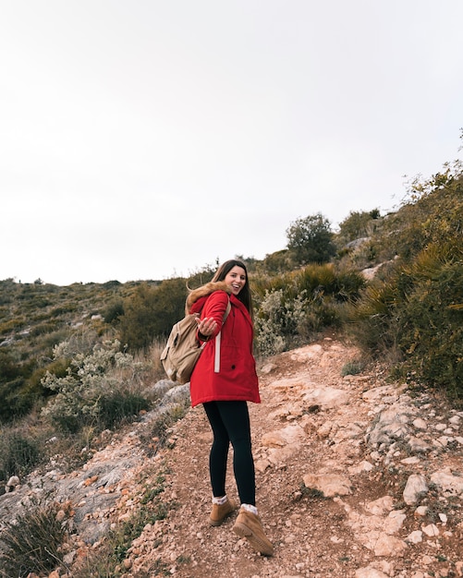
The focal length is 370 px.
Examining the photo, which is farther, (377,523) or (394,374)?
(394,374)

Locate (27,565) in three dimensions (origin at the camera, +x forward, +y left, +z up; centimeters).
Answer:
(299, 164, -222)

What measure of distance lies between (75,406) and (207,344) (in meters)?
4.19

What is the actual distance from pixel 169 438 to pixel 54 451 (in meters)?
2.01

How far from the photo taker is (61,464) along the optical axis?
4.70 meters

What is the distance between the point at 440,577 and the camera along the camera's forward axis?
191 cm

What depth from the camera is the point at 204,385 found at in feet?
7.73

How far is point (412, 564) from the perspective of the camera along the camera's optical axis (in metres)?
2.04

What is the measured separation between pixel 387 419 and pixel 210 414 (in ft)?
5.68

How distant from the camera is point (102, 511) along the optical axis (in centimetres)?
343

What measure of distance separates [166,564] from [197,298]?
5.88 feet

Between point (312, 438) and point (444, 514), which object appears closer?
point (444, 514)

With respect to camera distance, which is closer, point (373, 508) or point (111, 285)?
point (373, 508)

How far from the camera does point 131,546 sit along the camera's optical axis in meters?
2.79

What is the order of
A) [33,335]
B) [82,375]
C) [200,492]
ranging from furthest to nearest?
[33,335] > [82,375] > [200,492]

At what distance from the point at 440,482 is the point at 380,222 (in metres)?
15.3

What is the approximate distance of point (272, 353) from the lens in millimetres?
6691

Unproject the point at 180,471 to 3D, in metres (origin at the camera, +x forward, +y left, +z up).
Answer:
(3.63, 0.49, -1.77)

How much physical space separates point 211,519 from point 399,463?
1455 millimetres

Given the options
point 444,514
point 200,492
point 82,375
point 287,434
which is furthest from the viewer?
point 82,375

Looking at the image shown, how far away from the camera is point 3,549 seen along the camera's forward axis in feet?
10.5

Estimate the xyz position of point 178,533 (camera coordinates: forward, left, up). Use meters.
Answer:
(2.78, 0.39, -1.82)

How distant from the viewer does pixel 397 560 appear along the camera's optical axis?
2.09m
